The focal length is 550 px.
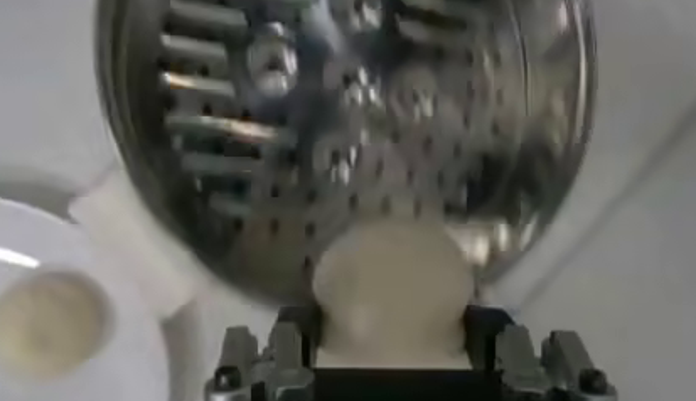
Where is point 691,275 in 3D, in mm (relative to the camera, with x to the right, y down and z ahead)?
(343, 75, 538)

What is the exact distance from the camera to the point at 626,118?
606 millimetres

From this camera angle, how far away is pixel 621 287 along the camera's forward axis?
58.1 cm

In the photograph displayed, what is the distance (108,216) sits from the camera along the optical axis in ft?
1.55

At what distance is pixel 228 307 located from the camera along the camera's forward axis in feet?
1.66

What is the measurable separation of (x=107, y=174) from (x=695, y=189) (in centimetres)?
64.2

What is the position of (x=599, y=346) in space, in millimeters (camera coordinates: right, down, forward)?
(242, 140, 525)

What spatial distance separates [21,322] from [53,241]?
77 mm

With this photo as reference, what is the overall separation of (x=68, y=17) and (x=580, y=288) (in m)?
0.57

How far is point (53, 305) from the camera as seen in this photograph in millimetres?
455

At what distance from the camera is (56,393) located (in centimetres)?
46.6

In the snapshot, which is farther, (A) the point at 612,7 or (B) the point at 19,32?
(A) the point at 612,7

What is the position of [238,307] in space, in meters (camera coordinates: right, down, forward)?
(-0.099, 0.097, 0.509)

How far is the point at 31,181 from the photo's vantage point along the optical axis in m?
0.46

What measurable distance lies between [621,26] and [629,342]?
0.34 m

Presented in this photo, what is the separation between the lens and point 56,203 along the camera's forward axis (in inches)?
18.17

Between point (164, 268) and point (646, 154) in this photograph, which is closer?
point (164, 268)

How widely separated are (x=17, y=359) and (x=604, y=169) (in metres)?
0.60

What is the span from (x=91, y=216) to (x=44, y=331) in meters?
0.10

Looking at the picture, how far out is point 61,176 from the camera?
18.14 inches
